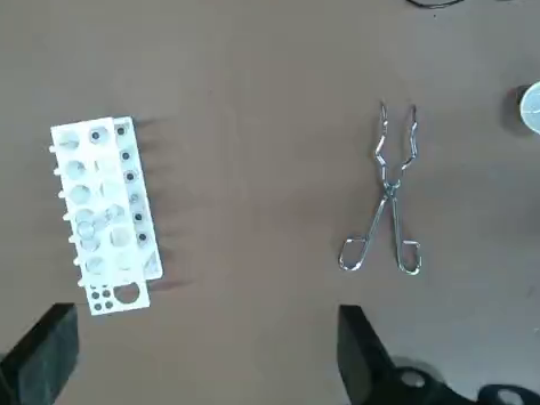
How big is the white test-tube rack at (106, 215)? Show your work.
Real size ≈ 22.1 cm
Opposite edges: (89, 120), (126, 310)
Size in pixels = √((126 - 89)² + (310 - 120)²) = 194 px
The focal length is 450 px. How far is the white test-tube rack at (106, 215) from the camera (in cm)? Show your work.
Distance from the camera = focal length · real size / size in pixels = 450 · 22.1 / 194 = 51.3 cm
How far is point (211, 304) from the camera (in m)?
0.61
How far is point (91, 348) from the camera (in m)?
0.62
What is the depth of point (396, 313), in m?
0.61
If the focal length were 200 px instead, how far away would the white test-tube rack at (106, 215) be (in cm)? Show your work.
Distance from the camera = focal length · real size / size in pixels = 200 · 22.1 / 194 = 22.8 cm
